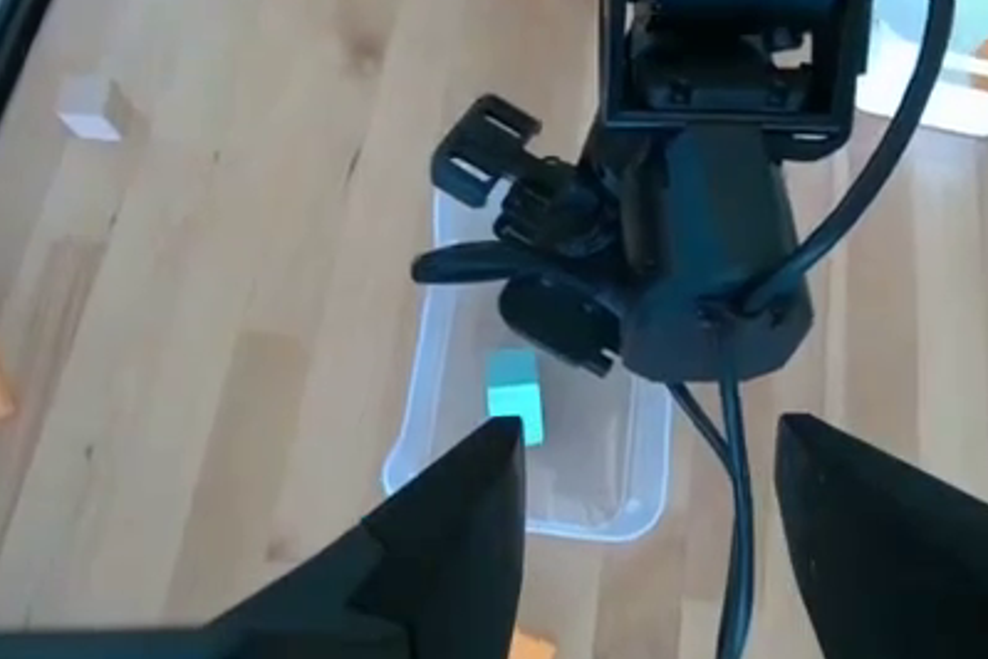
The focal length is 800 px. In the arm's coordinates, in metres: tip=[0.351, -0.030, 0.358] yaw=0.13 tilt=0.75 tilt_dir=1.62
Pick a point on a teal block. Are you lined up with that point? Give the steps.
Teal block: at (511, 367)
Where the gripper would land if lowered straight down: (548, 603)
Offset right in the picture ≈ -0.025 m
Offset up in the picture ≈ 0.130 m
Picture right, in the arm's axes = (cos(yaw), sin(yaw)) = (cos(0.13), sin(0.13)) = (0.992, 0.130)
Picture up, in the arm's axes = (-sin(yaw), cos(yaw)) = (-0.130, 0.992)
Move = offset right * picture right + offset up * picture up = -0.025 * (0.992, 0.130) + 0.130 * (-0.130, 0.992) = (-0.042, 0.126) m
Goal = tip + move = (0.351, -0.030) + (-0.042, 0.126) = (0.309, 0.096) m
Distance to move = sqrt((-0.042)^2 + 0.126^2) = 0.133 m
Lined up (within 0.02 m)? 0.133 >= 0.02, so no
